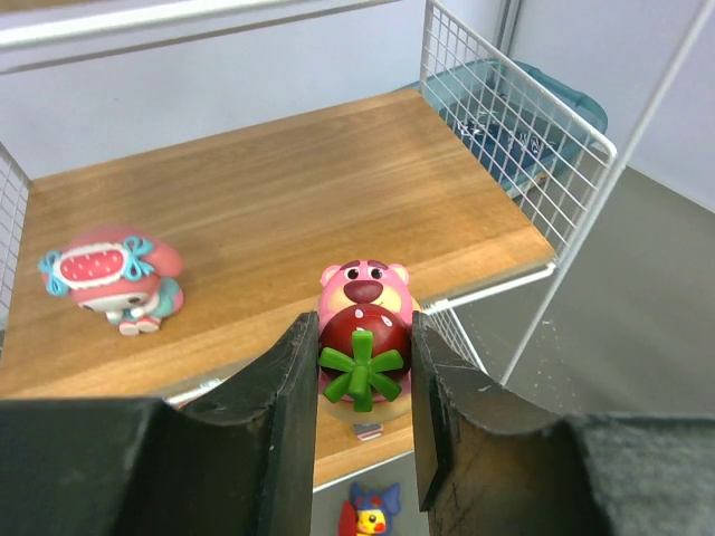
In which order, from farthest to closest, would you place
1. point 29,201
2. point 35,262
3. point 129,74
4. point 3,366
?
1. point 129,74
2. point 29,201
3. point 35,262
4. point 3,366

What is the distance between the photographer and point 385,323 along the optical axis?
132 millimetres

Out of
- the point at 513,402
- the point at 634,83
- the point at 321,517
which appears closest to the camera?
the point at 513,402

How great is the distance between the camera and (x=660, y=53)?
24.35 inches

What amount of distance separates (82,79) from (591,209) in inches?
20.18

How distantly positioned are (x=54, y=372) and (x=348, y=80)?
1.899 feet

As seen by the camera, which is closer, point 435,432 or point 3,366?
point 435,432

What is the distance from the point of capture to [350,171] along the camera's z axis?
0.952 feet

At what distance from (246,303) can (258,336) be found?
0.071 ft

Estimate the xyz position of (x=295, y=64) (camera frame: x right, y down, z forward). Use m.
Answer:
(-0.093, -0.280, 0.595)

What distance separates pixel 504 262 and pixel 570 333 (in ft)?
1.021

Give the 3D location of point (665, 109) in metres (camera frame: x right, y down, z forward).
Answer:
(0.454, -0.239, 0.649)

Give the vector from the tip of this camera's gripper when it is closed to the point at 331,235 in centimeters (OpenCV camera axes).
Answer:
(-2.0, -3.9, 10.6)

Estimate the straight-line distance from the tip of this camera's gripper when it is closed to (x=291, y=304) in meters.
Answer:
0.087

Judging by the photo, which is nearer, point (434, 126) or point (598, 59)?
point (434, 126)

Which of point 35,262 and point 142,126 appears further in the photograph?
point 142,126

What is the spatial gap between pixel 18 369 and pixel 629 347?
54.0cm

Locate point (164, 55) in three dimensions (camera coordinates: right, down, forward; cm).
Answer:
(-22.6, -24.4, 49.3)

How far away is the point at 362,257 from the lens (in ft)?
0.802

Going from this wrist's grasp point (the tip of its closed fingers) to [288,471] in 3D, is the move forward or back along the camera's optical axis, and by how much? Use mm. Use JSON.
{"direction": "back", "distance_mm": 73}

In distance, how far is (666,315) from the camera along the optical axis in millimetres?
505

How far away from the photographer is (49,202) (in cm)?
28.3

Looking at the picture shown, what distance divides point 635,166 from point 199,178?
660 millimetres

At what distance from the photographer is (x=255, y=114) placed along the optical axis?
0.604 m

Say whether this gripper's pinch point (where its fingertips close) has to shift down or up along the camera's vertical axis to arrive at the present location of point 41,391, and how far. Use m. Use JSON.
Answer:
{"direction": "down", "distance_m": 0.038}

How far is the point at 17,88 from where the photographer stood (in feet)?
1.429

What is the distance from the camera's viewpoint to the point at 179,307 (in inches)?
8.86
